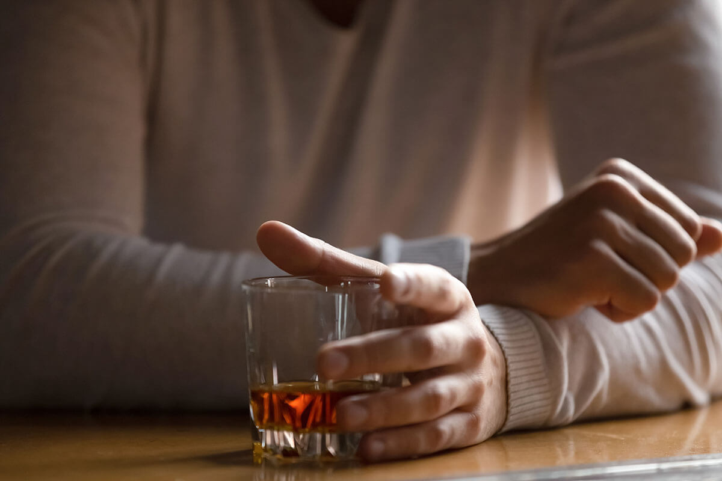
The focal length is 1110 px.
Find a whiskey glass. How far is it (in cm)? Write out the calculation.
Position in the image: (295, 361)
Endpoints: (290, 459), (322, 275)
Apparent size = √((322 − 290)² + (459 − 275)²) = 187 px
Actual size ≈ 8.7 cm
Depth = focal length × actual size ÷ apparent size = 1110 × 8.7 ÷ 187 = 51.6 cm
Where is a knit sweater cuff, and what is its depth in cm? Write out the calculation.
Position in the image: (520, 367)
Endpoints: (506, 308), (534, 426)
Apparent size = √((534 − 506)² + (426 − 308)²) = 121 px
Actual size ≈ 6.9 cm
Depth = focal length × actual size ÷ apparent size = 1110 × 6.9 ÷ 121 = 63.3 cm
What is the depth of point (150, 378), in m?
0.718
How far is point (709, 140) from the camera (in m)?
0.824
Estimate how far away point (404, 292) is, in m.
0.506
